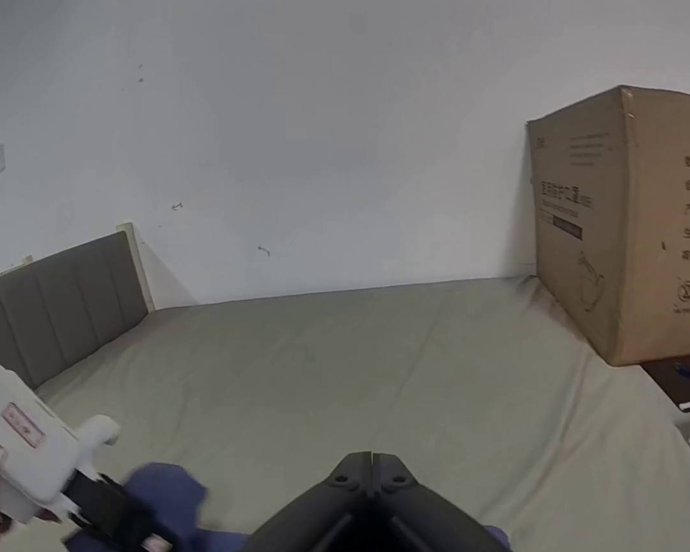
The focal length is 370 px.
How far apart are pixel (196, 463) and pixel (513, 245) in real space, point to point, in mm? 1064
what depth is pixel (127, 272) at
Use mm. 1318
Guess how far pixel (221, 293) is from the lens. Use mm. 1375
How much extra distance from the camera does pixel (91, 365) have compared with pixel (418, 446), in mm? 480
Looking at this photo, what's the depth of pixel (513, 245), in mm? 1099
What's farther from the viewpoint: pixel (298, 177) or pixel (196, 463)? pixel (298, 177)
